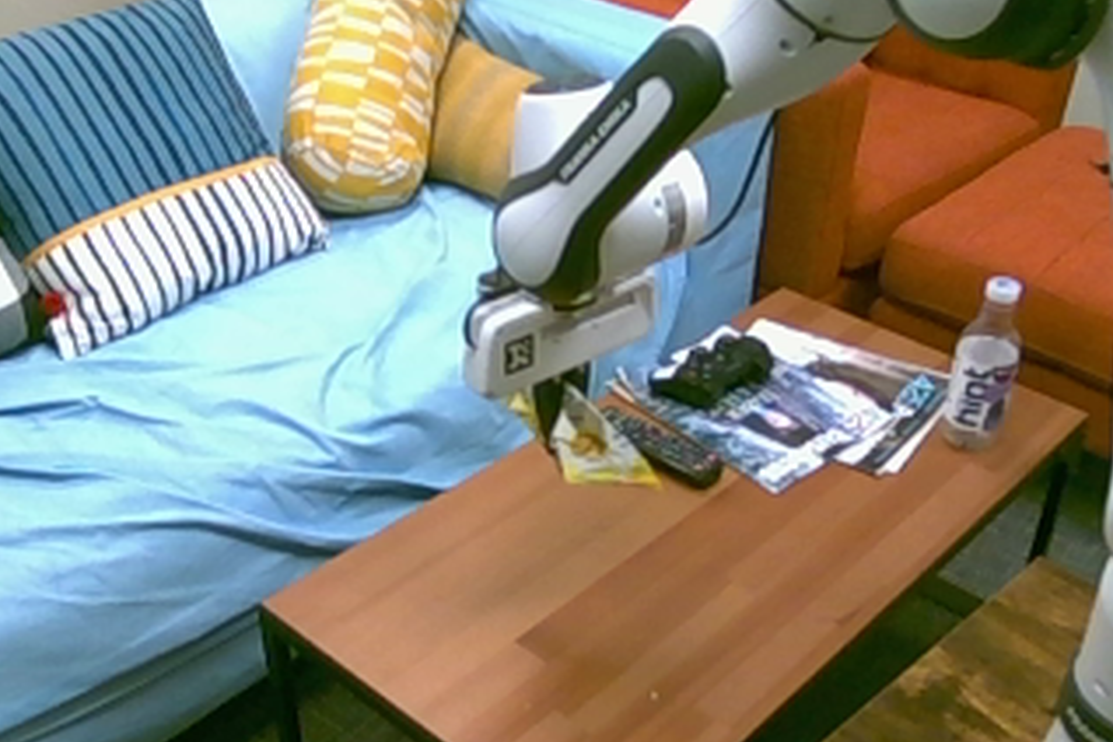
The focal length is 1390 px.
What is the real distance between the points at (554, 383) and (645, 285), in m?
0.120
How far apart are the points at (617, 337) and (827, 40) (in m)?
0.429
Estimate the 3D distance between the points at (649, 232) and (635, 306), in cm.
21.0
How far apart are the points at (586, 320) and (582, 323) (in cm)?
0.5
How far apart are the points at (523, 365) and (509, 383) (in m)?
0.019
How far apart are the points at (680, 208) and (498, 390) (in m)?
0.230
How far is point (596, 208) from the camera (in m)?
0.970
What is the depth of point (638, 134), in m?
0.929
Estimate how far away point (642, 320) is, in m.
1.264
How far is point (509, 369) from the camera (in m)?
1.180
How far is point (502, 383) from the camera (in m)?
1.182
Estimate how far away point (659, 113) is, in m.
0.914
